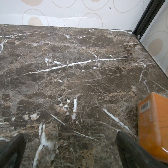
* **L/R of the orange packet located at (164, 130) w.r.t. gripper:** right
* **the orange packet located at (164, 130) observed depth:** 12.0 cm
